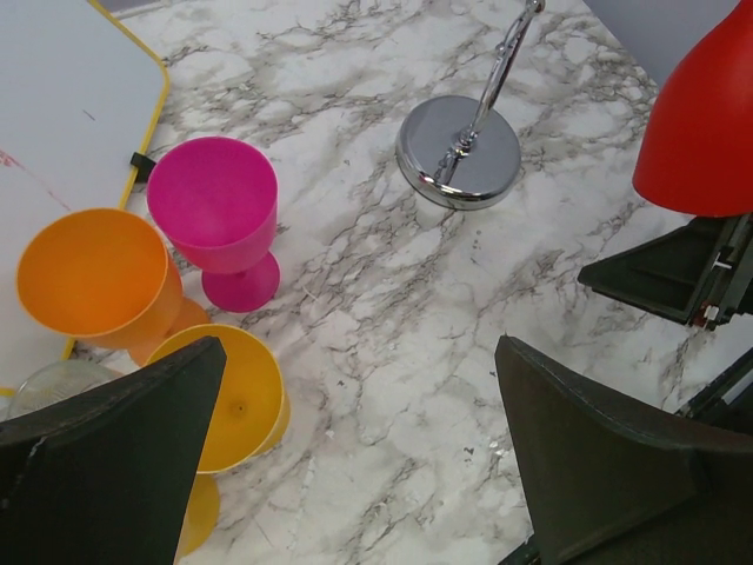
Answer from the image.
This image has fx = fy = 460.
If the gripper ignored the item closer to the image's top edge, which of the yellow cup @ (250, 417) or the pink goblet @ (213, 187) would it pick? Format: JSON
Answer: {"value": "the yellow cup"}
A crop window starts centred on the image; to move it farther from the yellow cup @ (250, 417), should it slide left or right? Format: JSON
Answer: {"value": "right"}
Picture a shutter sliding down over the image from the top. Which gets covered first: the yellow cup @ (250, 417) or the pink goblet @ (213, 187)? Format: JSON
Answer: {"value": "the pink goblet"}
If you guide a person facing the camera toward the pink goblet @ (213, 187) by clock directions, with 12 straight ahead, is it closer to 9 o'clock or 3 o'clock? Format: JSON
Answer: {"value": "3 o'clock"}
